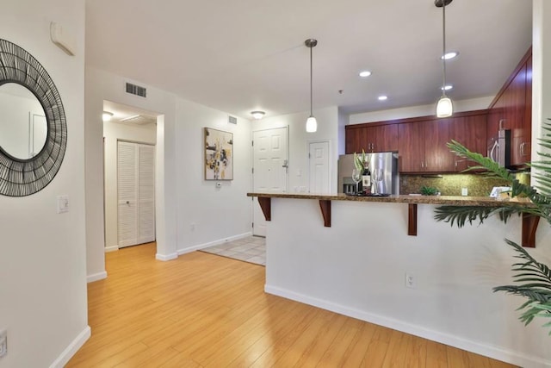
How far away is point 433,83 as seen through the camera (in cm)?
354

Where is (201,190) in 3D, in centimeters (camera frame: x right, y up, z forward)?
(-134, -11, 458)

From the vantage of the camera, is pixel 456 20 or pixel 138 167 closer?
pixel 456 20

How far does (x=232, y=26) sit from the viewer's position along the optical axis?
2.26 meters

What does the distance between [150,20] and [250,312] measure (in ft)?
9.08

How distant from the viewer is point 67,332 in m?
1.76

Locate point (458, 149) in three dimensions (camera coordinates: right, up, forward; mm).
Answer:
(935, 176, 1290)

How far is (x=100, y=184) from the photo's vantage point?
3.19 metres

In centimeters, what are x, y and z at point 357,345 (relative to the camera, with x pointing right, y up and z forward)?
(63, -122, 192)

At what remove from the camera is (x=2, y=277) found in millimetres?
1273

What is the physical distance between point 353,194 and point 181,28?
7.11 ft

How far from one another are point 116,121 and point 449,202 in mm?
5116

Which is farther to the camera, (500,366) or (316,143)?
(316,143)

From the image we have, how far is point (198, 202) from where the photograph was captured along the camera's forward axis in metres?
4.52

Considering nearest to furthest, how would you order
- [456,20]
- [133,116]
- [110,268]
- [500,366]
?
[500,366] → [456,20] → [110,268] → [133,116]

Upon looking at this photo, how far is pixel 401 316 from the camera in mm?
2102

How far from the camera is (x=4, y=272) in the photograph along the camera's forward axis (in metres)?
1.29

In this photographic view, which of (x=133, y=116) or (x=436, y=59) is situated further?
(x=133, y=116)

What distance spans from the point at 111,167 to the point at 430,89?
216 inches

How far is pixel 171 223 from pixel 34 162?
2.67 m

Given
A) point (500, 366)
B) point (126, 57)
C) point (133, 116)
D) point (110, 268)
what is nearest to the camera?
point (500, 366)

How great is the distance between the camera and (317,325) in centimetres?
219

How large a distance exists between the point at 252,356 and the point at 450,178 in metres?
4.38
